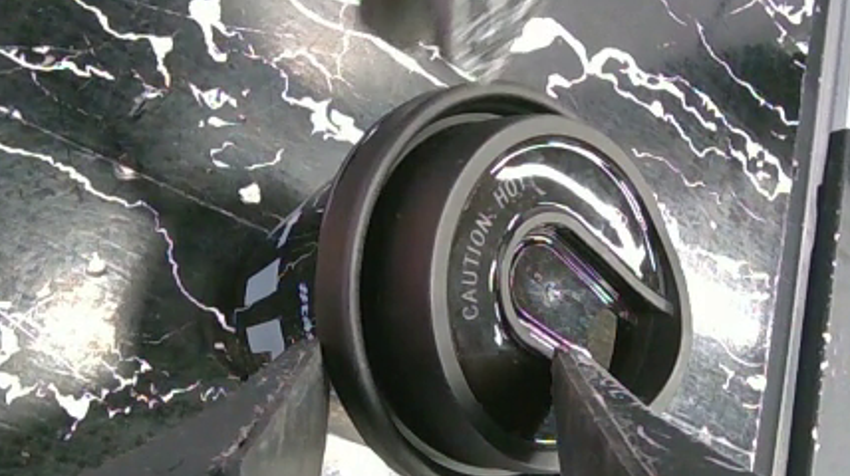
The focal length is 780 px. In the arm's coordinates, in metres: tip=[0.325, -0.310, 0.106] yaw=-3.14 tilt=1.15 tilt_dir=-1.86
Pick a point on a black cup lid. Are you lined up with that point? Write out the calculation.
Black cup lid: pixel (501, 320)
Where the gripper would land if lowered vertically: (443, 367)
Error right in the picture ≈ 0.006 m
Error up in the picture ≈ 0.009 m
Picture right, in the arm's axes = (cos(yaw), sin(yaw)) = (cos(-3.14), sin(-3.14)) = (-1.000, -0.002)
Picture up, in the arm's axes = (-sin(yaw), cos(yaw)) = (0.002, -1.000)
Move = error right × picture right + error up × picture up = 0.006 × (-1.000, -0.002) + 0.009 × (0.002, -1.000) = (-0.006, -0.009) m
Goal = tip + move = (0.325, -0.310) + (-0.006, -0.009) = (0.319, -0.319) m
Length of the move = √((-0.006)² + (-0.009)²) = 0.011 m
Lined up (within 0.02 m)? 0.011 < 0.02, so yes
